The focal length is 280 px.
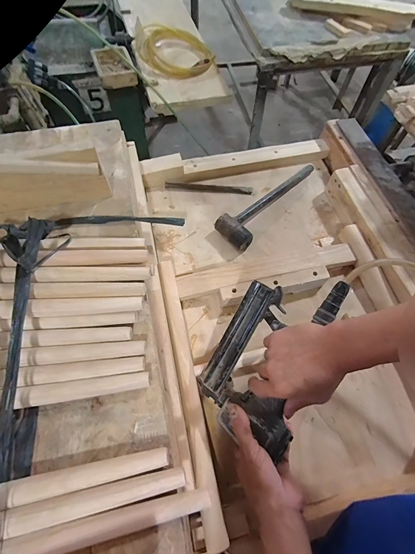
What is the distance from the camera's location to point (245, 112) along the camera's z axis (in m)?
2.204

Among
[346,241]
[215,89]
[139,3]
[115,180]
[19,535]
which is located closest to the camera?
[19,535]

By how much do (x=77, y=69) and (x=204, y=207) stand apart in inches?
39.36

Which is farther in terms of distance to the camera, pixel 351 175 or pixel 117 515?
pixel 351 175

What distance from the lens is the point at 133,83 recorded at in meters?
1.145

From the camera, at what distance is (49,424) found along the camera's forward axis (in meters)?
0.345

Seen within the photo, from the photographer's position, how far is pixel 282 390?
364mm

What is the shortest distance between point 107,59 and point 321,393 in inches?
58.33

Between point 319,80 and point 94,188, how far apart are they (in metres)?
2.539

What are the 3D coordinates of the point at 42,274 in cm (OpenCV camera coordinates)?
(-23.1, -0.3, 39.1)

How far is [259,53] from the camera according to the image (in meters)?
1.026

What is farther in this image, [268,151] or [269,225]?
[268,151]

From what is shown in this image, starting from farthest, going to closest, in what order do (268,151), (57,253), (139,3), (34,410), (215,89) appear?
(139,3) → (215,89) → (268,151) → (57,253) → (34,410)

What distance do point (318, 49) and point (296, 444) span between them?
4.191 feet

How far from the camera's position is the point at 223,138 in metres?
2.124

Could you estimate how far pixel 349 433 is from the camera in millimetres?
483

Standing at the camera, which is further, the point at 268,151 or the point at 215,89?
the point at 215,89

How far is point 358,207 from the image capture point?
62.3 cm

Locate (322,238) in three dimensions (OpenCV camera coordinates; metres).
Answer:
(0.272, -0.091, 0.660)

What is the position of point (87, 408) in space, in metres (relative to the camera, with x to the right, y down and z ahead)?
(-0.152, 0.167, 0.354)

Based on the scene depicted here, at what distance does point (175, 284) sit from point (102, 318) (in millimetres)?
197

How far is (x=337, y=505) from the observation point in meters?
0.411

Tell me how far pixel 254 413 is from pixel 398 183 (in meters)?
0.611
